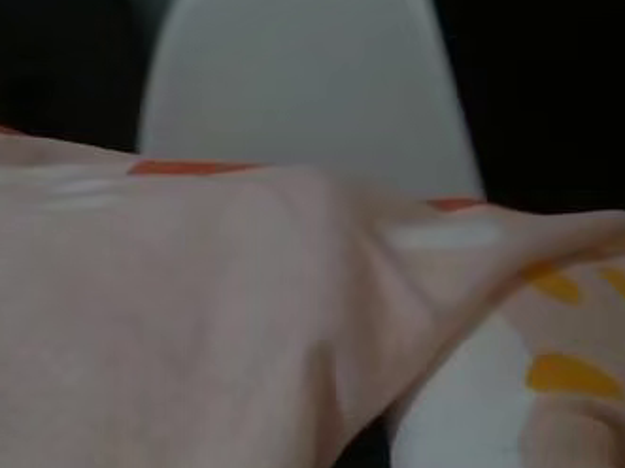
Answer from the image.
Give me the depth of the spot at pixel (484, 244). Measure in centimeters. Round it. Estimated at 10 cm.
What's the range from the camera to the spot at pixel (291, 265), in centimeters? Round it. I'd estimate 9 cm.
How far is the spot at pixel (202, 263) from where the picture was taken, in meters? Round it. It's roughly 0.09 m from the lens.
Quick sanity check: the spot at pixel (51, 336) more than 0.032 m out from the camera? yes
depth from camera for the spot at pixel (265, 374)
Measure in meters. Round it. Its depth is about 0.08 m.
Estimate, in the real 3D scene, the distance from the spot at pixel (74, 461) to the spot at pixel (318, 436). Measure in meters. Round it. Roughly 0.02 m.
